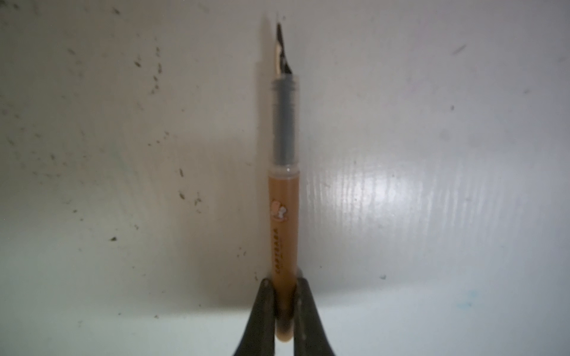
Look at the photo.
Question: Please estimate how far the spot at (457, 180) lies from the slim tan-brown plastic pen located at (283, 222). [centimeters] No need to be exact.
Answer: 7 centimeters

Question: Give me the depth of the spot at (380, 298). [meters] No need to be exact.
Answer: 0.10 meters

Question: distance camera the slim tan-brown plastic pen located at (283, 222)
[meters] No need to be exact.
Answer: 0.08 meters

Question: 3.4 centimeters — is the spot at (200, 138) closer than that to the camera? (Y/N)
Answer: N

